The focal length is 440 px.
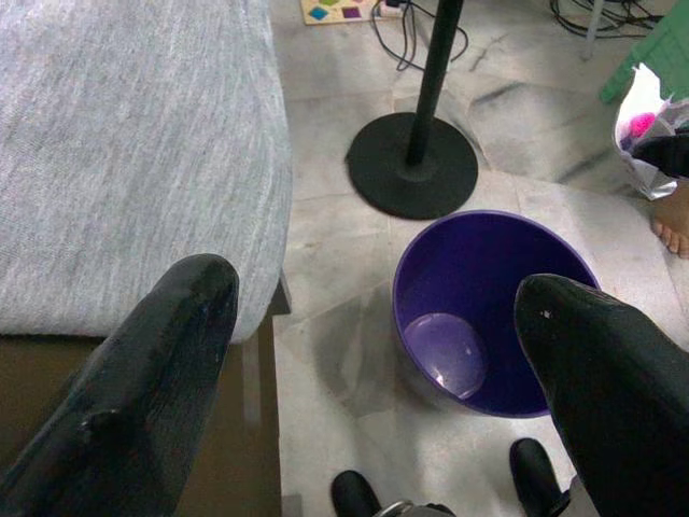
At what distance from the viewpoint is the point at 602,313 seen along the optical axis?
0.076 m

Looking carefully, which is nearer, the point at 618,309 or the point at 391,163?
the point at 618,309

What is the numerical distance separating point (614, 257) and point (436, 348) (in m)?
0.425

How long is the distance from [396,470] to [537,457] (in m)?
0.222

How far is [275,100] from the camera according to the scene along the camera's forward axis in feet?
0.621

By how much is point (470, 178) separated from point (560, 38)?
21.11 inches

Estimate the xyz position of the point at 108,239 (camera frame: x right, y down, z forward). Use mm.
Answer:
(-77, -5, 140)

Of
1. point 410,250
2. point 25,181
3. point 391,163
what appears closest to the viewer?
point 25,181

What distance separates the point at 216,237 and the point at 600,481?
12.8 centimetres

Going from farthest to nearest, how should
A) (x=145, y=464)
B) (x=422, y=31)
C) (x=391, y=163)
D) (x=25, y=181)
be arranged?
(x=422, y=31), (x=391, y=163), (x=25, y=181), (x=145, y=464)

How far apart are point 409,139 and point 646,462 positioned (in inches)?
33.60

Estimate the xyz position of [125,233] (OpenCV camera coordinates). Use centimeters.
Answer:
(-7.3, -0.8, 14.3)

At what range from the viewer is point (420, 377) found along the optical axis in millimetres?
504

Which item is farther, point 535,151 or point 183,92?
point 535,151

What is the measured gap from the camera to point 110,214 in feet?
0.464

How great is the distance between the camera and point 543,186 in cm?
92.9

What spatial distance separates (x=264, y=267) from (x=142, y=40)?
0.301ft

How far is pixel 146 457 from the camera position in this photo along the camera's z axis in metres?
0.061

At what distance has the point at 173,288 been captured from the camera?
7.9 centimetres

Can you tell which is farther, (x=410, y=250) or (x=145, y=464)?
(x=410, y=250)

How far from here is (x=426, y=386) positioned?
497 millimetres

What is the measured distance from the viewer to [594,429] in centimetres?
7.2

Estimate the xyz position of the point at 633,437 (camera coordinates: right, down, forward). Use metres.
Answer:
(0.042, 0.027, 0.064)
